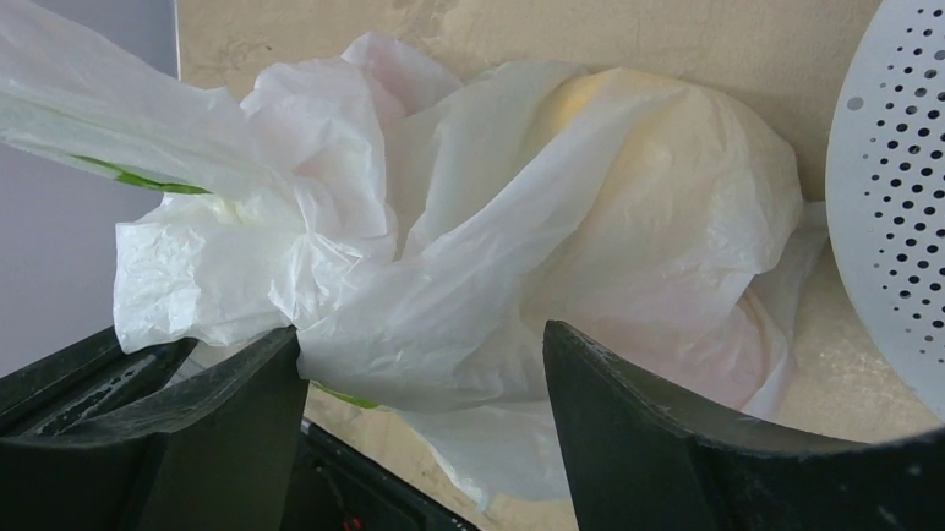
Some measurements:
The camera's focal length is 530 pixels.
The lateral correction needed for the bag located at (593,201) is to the right.
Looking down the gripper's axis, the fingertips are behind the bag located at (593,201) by 3.5 centimetres.
